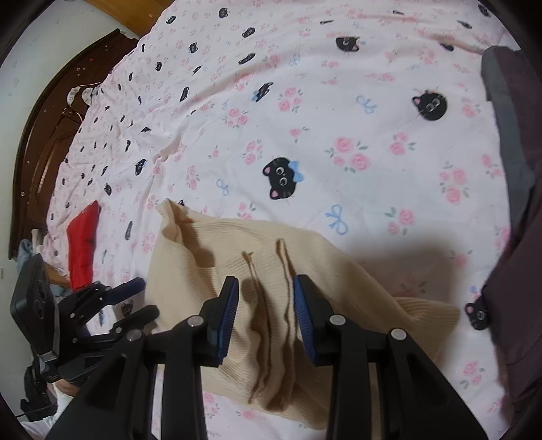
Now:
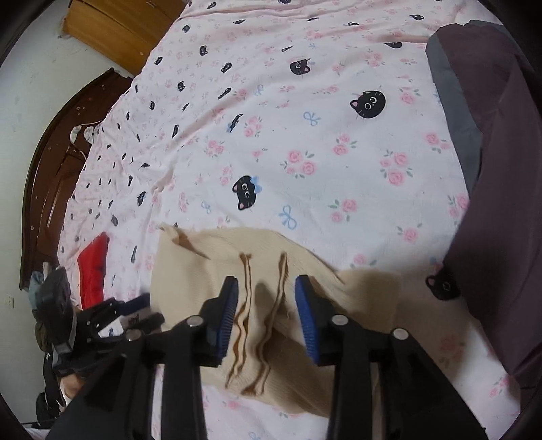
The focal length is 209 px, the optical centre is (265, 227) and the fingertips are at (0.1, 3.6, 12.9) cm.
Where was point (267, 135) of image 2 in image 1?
[309, 113]
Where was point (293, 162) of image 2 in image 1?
[342, 151]
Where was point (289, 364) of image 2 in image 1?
[315, 379]
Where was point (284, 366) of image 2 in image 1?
[310, 380]
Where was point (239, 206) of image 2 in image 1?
[271, 195]
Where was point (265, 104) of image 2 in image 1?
[304, 76]
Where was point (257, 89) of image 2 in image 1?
[293, 58]
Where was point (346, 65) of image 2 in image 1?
[398, 55]
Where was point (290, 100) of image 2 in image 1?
[337, 77]
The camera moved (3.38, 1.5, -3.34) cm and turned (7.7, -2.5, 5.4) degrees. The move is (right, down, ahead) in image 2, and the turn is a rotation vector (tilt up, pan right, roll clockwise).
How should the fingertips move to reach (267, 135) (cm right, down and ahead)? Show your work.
Same point in image 1: (309, 113)
Lens distortion: too large to triangulate
Depth by eye ~ 20.0 cm
Right of the camera ~ 0.2 cm
Down from the camera ~ -9.4 cm
Offset = (right, down, depth) - fingertips = (0.2, -9.4, 20.0) - (0.1, 3.6, 12.9) = (0.1, -13.0, 7.1) cm
Between the fingers? no
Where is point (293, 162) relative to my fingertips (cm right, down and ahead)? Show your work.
Same point in image 1: (342, 151)
Lens distortion: too large to triangulate
Depth by eye ~ 17.8 cm
Right of the camera ~ 2.5 cm
Down from the camera ~ -5.8 cm
Offset = (right, down, depth) - fingertips = (2.5, -5.8, 17.8) - (0.1, 3.6, 12.9) = (2.4, -9.4, 4.9) cm
Between the fingers? no
